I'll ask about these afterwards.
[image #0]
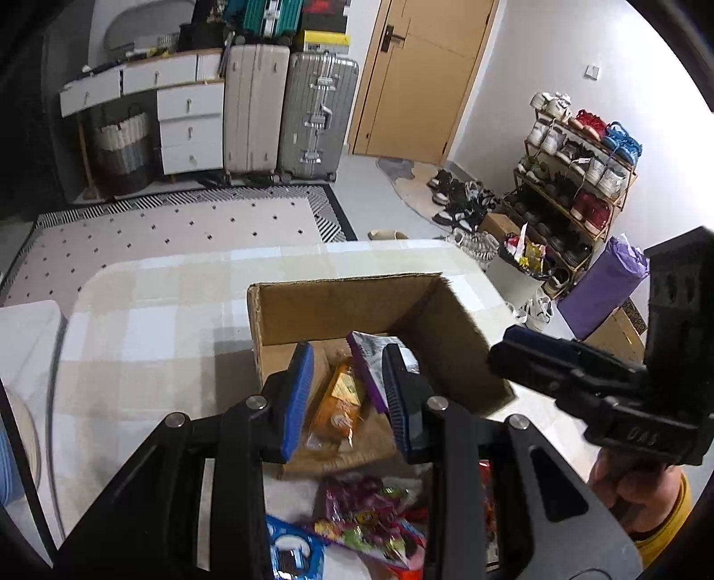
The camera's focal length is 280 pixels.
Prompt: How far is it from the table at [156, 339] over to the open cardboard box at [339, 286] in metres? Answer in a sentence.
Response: The Euclidean distance from the table at [156, 339] to the open cardboard box at [339, 286] measures 0.276 metres.

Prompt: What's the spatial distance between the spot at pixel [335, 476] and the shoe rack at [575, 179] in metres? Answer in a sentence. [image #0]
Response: The shoe rack at [575, 179] lies at a distance from the spot at pixel [335, 476] of about 2.218 metres.

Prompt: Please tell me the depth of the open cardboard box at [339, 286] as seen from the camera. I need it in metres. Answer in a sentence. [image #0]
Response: In camera coordinates, the open cardboard box at [339, 286] has a depth of 0.314 metres.

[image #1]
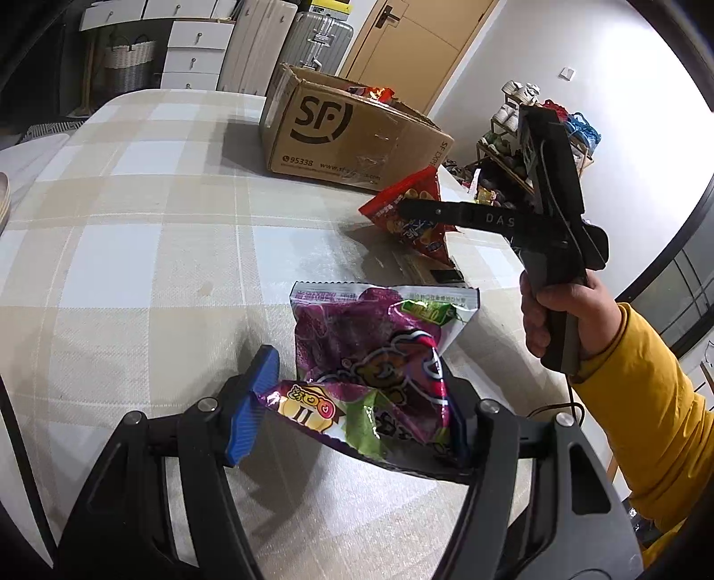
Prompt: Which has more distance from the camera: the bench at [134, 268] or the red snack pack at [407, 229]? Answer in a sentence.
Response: Between the red snack pack at [407, 229] and the bench at [134, 268], the more distant from the lens is the red snack pack.

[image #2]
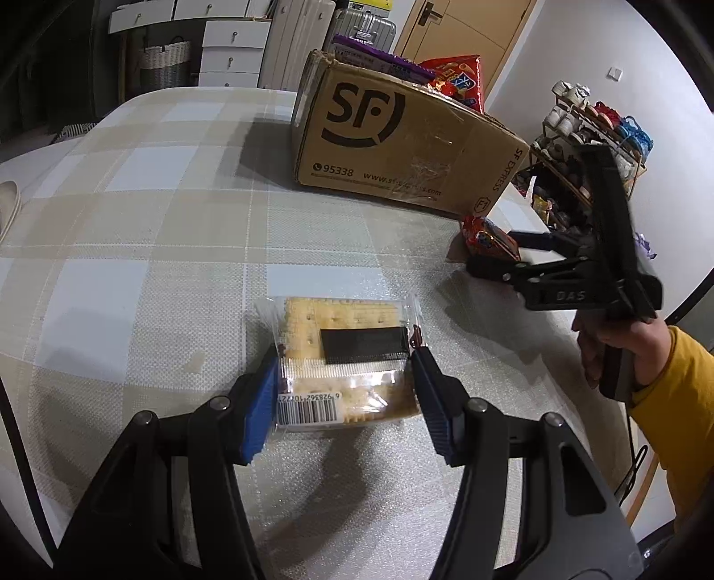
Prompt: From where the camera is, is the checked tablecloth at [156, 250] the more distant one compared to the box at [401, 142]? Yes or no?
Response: no

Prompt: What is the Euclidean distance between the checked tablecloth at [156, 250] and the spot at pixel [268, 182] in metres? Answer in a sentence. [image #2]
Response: As the crow flies, the checked tablecloth at [156, 250] to the spot at pixel [268, 182] is 0.106 metres.

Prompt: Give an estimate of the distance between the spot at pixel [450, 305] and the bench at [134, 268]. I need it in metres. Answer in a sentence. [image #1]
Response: The spot at pixel [450, 305] and the bench at [134, 268] sit about 0.192 metres from each other.

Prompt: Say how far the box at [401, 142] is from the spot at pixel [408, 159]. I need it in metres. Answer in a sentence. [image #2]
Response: From the box at [401, 142] to the spot at pixel [408, 159] it is 0.018 metres.

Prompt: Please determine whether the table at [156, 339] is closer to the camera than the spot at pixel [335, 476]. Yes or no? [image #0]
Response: no

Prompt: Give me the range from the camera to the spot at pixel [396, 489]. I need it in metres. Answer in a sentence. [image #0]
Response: From the look of it, the spot at pixel [396, 489] is 0.246 metres from the camera.

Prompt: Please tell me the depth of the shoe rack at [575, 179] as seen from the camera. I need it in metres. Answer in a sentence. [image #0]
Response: The camera is separated from the shoe rack at [575, 179] by 1.399 metres.

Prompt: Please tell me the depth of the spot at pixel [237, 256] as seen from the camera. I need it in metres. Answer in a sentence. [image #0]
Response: The spot at pixel [237, 256] has a depth from the camera of 0.454 metres.

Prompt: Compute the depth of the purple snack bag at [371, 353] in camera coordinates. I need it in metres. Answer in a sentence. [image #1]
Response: The depth of the purple snack bag at [371, 353] is 0.093 metres.

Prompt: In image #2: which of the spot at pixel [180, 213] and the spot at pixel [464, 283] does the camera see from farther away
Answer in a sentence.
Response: Seen from the camera, of the spot at pixel [180, 213] and the spot at pixel [464, 283] the further one is the spot at pixel [464, 283].

